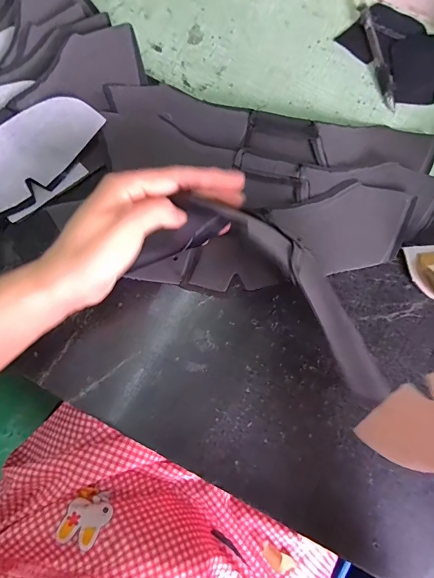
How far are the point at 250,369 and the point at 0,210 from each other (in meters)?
0.260

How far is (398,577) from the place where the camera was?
29.6cm

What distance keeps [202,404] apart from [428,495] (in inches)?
7.80

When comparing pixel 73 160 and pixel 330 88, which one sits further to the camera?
pixel 330 88

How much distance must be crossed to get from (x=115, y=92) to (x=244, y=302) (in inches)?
9.05

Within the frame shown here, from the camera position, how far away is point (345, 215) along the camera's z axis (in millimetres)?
341

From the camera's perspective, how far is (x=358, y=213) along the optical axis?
34.1 cm

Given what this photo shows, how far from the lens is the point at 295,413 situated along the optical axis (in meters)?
0.317

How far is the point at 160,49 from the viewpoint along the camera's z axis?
0.406 m

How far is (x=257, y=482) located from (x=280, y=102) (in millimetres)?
366

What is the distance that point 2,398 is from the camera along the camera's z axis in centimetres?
106.4

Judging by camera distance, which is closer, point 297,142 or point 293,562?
point 297,142

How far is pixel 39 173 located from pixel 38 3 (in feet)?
0.620

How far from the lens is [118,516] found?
35.8cm

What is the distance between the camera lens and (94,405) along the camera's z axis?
31.4 cm

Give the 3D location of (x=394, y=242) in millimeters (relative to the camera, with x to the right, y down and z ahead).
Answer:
(159, -41, 336)

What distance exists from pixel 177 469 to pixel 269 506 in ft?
0.448

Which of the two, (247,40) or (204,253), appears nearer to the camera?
(204,253)

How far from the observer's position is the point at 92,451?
1.252 ft

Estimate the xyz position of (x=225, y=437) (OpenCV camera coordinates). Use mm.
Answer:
(7, 122, 312)

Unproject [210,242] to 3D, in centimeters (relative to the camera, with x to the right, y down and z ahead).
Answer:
(-0.6, -4.1, 33.2)
